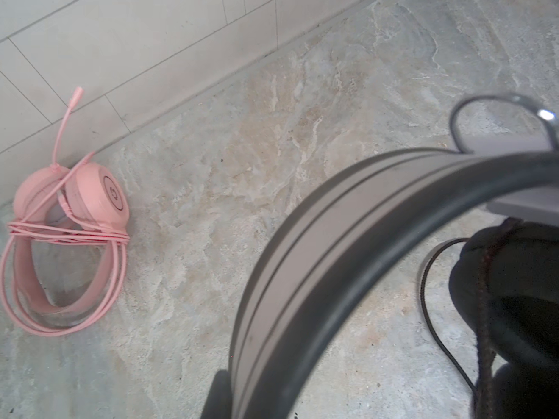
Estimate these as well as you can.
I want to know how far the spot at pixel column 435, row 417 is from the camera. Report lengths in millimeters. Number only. 328
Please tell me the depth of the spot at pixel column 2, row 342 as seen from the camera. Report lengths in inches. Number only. 13.6
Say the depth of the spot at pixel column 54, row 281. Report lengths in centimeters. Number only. 38.3
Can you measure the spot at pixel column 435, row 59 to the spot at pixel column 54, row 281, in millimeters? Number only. 704
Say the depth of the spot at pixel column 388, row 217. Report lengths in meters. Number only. 0.063
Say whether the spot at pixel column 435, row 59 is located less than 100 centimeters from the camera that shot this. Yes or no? Yes
